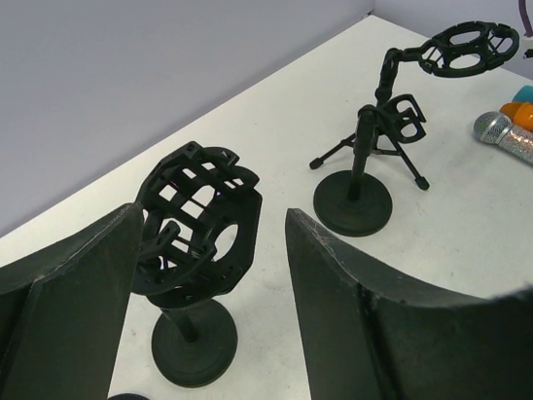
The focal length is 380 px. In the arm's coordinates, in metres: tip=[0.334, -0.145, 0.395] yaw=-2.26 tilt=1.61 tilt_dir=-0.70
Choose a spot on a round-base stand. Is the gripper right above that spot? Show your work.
Round-base stand: at (195, 348)
Going straight down, the gripper lands: below the picture
Error right in the picture ≈ -0.081 m
Error up in the picture ≈ 0.060 m
Picture right, in the arm's axes = (cos(yaw), sin(yaw)) = (cos(-2.26), sin(-2.26)) = (-0.636, -0.772)
Picture up, in the arm's axes = (-sin(yaw), cos(yaw)) = (0.772, -0.636)
Move = error right * picture right + error up * picture up = -0.081 * (-0.636, -0.772) + 0.060 * (0.772, -0.636) = (0.098, 0.024) m
New position = tip + move = (0.334, -0.145) + (0.098, 0.024) = (0.432, -0.121) m
Length of the move = sqrt(0.098^2 + 0.024^2) = 0.101 m
Lined up (within 0.02 m)? 0.101 >= 0.02, so no
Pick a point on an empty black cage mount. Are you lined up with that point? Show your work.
Empty black cage mount: at (196, 225)
Going straight down, the gripper lands: below the picture
Error right in the picture ≈ -0.032 m
Error up in the picture ≈ 0.070 m
Picture right, in the arm's axes = (cos(yaw), sin(yaw)) = (cos(-2.26), sin(-2.26)) = (-0.636, -0.772)
Picture up, in the arm's axes = (-sin(yaw), cos(yaw)) = (0.772, -0.636)
Move = error right * picture right + error up * picture up = -0.032 * (-0.636, -0.772) + 0.070 * (0.772, -0.636) = (0.074, -0.020) m
New position = tip + move = (0.334, -0.145) + (0.074, -0.020) = (0.408, -0.165) m
Length of the move = sqrt(0.074^2 + (-0.020)^2) = 0.077 m
Lined up (within 0.02 m)? 0.077 >= 0.02, so no
